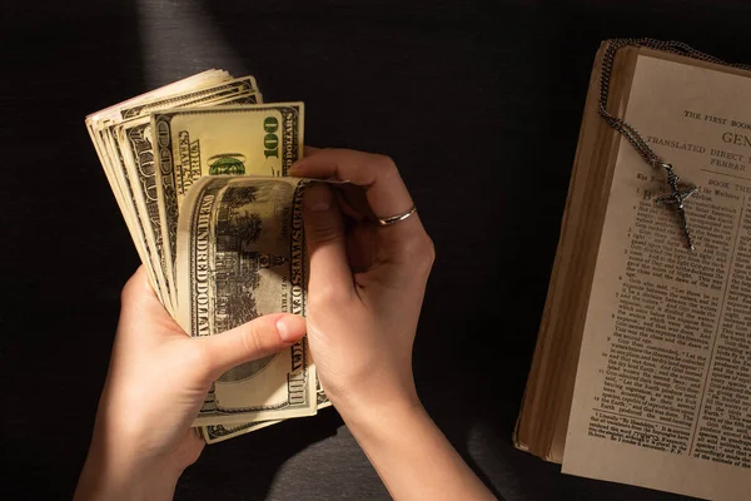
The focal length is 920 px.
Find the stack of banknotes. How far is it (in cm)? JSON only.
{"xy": [219, 228], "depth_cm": 42.5}
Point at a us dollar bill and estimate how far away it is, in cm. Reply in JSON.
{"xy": [247, 288], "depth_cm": 43.4}
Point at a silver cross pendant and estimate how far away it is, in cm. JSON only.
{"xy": [677, 199], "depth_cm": 45.1}
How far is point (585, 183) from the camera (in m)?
0.46
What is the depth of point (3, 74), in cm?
45.7
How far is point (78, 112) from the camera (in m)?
0.46
